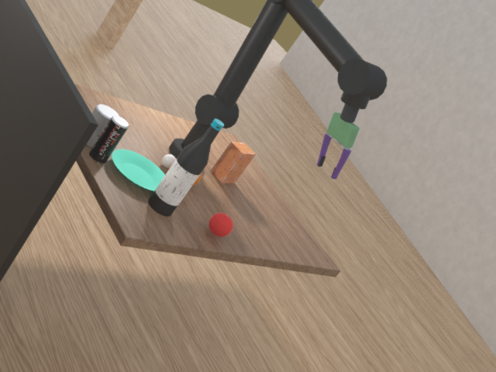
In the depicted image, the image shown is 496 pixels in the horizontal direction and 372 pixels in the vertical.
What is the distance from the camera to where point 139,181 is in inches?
81.50

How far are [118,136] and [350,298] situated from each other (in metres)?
2.275

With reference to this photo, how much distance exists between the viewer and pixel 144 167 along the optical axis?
2.153 meters

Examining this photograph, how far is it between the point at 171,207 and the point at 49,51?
54.6 centimetres

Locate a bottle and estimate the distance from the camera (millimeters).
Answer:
(184, 172), 1943 millimeters

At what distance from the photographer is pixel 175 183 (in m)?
1.957

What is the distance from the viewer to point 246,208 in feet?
7.793

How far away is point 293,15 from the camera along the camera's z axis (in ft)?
7.020

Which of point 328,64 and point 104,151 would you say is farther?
point 328,64

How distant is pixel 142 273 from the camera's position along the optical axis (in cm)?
293.8

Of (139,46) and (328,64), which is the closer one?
(139,46)

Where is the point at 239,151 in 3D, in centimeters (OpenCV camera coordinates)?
(-2.6, -11.2, 238.2)

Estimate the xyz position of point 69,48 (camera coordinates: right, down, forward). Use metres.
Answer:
(-1.075, -0.828, 4.412)

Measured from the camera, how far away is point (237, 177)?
2.472 meters

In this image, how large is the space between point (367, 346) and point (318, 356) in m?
0.467

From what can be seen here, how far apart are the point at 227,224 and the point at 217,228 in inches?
1.20

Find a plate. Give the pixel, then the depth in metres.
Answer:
[138, 169], 2.127 metres

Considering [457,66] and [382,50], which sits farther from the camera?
[382,50]

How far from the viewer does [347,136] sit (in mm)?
2014
